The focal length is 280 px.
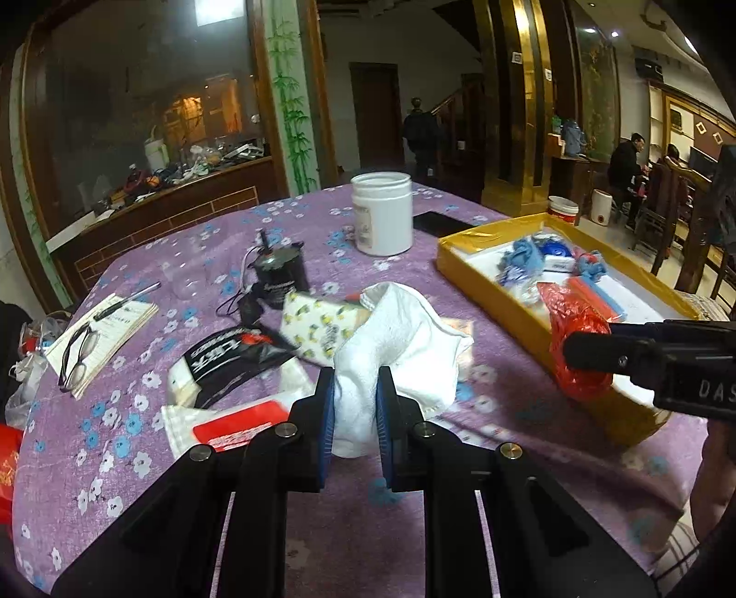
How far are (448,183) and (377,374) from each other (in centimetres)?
299.1

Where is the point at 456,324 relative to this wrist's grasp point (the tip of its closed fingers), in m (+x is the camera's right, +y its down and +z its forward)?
(0.081, -0.017, 0.082)

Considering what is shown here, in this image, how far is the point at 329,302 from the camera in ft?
0.694

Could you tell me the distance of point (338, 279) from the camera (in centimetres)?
32.4

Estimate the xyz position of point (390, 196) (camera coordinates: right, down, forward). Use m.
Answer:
(0.044, -0.126, 0.321)

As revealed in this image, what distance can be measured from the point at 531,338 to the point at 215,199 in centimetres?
111.1

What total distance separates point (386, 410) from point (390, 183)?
0.954 feet

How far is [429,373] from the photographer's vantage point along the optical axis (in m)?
0.129

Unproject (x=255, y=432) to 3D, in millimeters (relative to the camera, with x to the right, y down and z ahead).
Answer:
(-54, 72, 139)

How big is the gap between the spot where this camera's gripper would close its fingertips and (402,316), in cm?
3.7

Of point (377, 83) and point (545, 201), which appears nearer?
point (545, 201)

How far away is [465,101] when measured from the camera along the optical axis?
7.911 ft

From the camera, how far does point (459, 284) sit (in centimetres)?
28.6

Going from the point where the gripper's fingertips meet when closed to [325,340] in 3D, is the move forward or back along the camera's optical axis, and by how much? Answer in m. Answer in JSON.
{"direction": "forward", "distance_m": 0.076}

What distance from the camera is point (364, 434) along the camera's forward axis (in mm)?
110

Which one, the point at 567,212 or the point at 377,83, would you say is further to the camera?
the point at 377,83

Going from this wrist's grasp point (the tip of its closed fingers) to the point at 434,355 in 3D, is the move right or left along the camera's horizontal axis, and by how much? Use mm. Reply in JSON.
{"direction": "right", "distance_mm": 40}

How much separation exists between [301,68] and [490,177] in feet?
5.106

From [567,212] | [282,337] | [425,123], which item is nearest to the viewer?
[282,337]

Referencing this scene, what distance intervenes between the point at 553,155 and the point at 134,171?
2.552 m

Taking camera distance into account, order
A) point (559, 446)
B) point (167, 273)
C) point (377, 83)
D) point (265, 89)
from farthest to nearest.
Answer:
point (377, 83)
point (265, 89)
point (167, 273)
point (559, 446)

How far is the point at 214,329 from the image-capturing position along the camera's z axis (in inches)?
10.60

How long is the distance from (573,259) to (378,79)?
463.0 cm

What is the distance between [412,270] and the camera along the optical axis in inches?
12.82

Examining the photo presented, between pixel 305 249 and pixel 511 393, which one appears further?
pixel 305 249

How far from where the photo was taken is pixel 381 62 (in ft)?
10.626

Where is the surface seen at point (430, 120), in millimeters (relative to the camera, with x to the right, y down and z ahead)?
(784, -1857, 2394)
